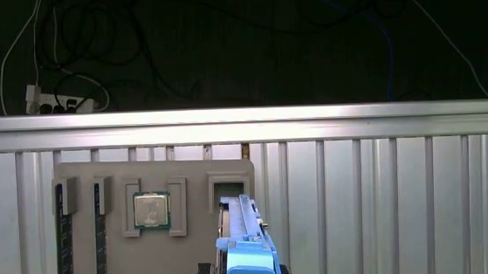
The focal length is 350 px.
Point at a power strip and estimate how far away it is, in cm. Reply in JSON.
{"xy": [61, 99], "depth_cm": 119.7}
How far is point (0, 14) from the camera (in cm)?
119.5
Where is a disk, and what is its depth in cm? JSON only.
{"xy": [248, 267], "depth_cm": 12.5}
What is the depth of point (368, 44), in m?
1.215
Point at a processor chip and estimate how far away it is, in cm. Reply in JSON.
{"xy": [152, 211], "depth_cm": 34.7}
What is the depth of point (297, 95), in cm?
121.7
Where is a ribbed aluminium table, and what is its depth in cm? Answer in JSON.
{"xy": [383, 221], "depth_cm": 37.4}
